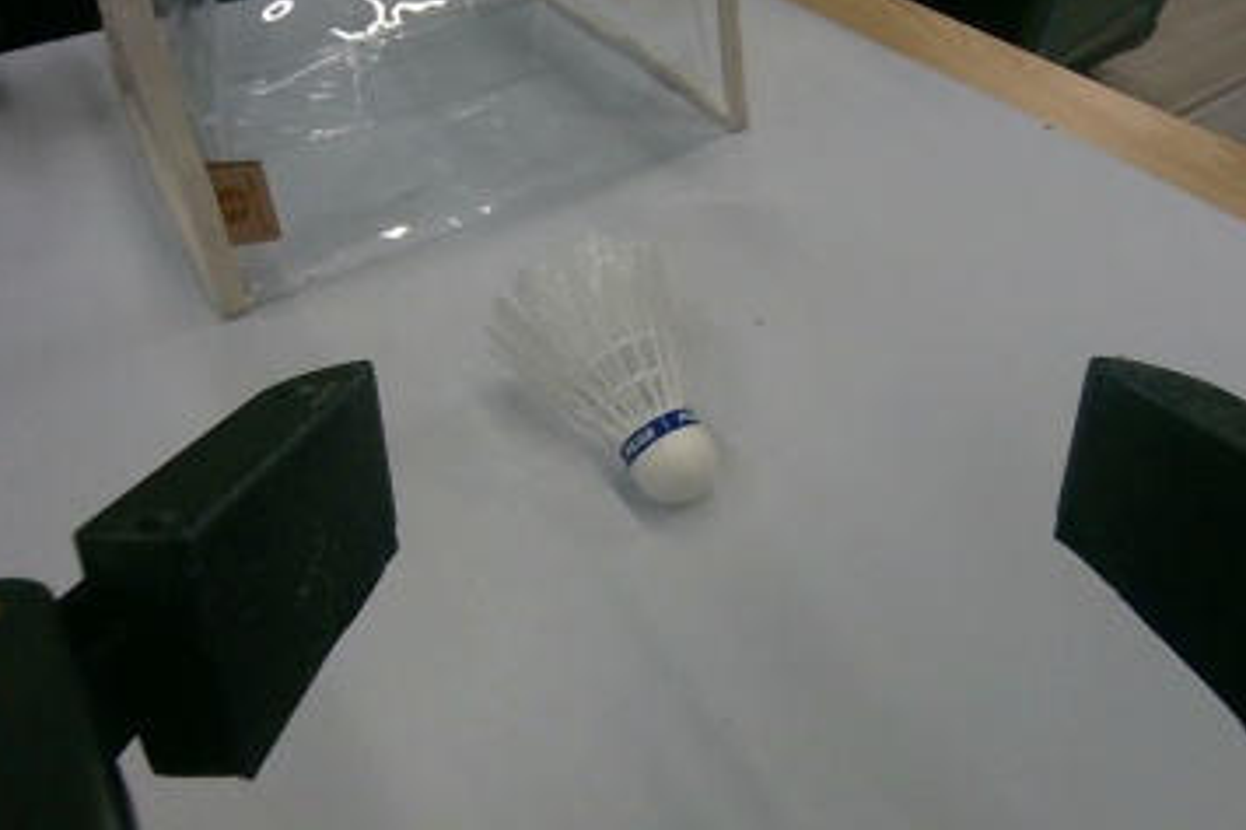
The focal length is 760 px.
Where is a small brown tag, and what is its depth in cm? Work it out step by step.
Pixel: (243, 190)
Edge pixels: (234, 163), (256, 241)
Apparent size = √((256 - 234)² + (241 - 163)²) = 81 px
Physical size ≈ 2.8 cm
Distance = focal length · physical size / apparent size = 760 · 2.8 / 81 = 26.3 cm
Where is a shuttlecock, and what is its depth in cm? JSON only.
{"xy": [575, 330], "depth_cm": 22.8}
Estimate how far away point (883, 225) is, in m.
0.323
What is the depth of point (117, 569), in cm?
6.0
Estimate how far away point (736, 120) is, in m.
0.371
